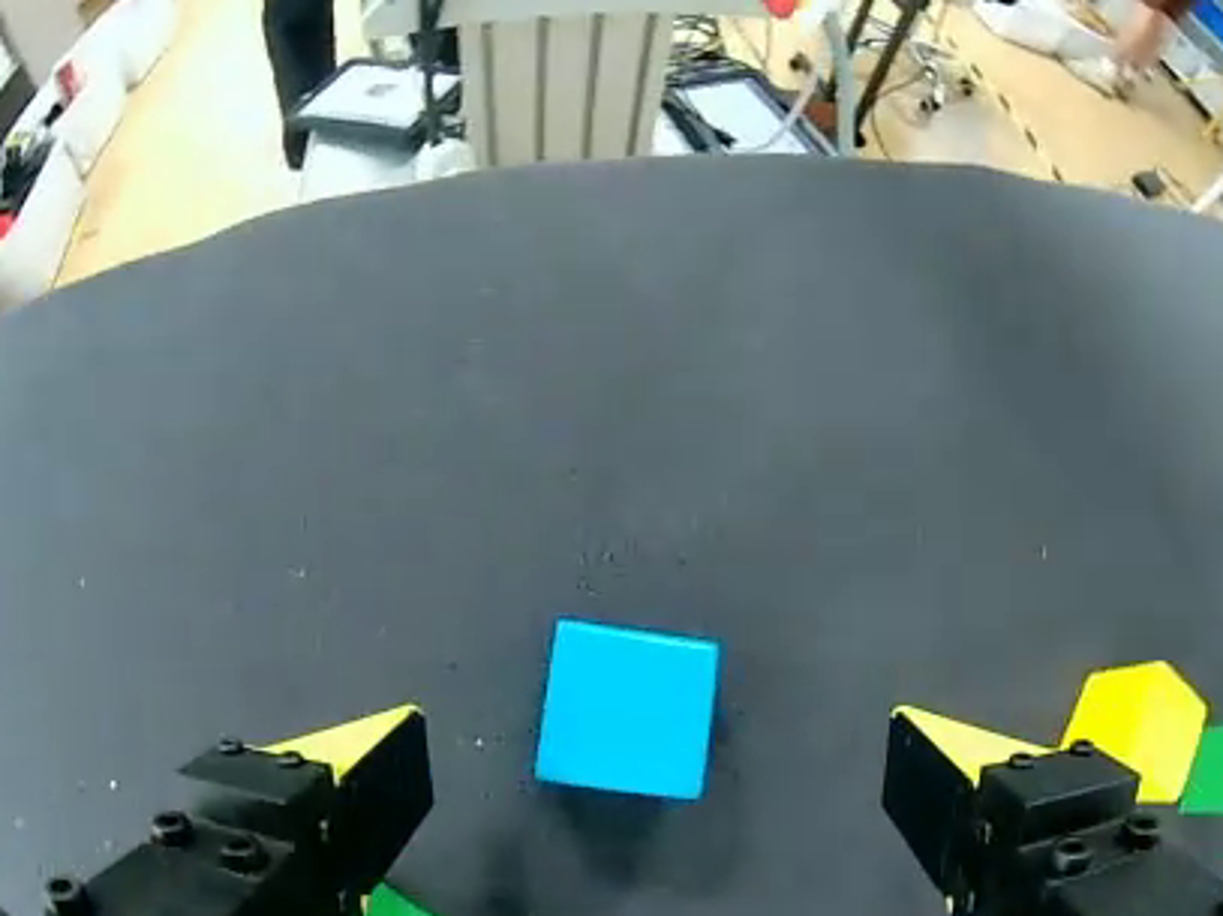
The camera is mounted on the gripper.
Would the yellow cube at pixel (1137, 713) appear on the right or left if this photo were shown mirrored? left
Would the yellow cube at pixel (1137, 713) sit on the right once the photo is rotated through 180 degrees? no
